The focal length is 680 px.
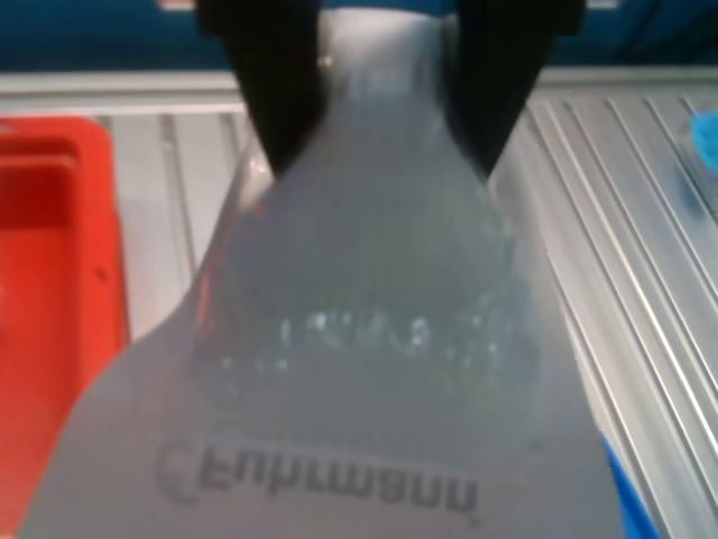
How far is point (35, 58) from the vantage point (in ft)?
1.653

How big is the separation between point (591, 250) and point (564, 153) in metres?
0.091

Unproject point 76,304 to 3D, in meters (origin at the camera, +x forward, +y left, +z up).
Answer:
(0.303, 0.124, -0.019)

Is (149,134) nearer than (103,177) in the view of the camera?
No

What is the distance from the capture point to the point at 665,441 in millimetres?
423

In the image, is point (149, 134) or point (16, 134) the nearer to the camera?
point (16, 134)

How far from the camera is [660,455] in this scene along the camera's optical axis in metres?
0.418

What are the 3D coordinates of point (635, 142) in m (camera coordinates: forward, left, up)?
(0.565, -0.226, 0.099)

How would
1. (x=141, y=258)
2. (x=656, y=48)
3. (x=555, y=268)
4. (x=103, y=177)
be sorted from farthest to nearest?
(x=656, y=48), (x=555, y=268), (x=141, y=258), (x=103, y=177)

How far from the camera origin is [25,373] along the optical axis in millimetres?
355

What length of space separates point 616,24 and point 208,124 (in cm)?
39.2

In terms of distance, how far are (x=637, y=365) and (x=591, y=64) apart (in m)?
0.321

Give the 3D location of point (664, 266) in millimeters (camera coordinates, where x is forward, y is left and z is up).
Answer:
(500, -221, -3)

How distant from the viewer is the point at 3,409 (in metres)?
0.344

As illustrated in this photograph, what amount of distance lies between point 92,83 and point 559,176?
0.343 m

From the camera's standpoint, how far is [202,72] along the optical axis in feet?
1.623

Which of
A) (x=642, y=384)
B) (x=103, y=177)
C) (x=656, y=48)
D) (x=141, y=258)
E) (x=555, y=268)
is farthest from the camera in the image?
(x=656, y=48)

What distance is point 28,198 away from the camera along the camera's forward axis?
1.222 ft

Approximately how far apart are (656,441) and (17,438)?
360 millimetres

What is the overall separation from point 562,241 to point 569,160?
83 millimetres

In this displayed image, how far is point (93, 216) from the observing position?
0.327 metres

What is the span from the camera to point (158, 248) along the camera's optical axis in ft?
1.357
